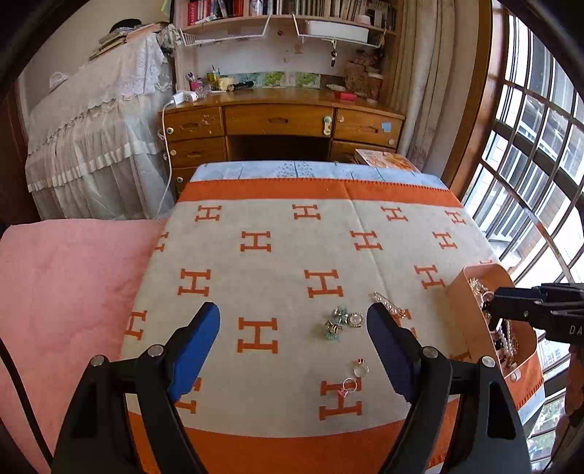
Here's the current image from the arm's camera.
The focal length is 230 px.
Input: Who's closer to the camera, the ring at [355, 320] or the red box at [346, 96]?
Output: The ring.
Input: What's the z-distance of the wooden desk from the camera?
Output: 88.9 centimeters.
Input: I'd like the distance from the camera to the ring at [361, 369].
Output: 21.2 centimeters.
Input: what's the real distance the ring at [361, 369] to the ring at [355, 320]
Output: 6.3 centimeters.
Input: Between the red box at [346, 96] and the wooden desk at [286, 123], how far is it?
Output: 34.7 centimeters.
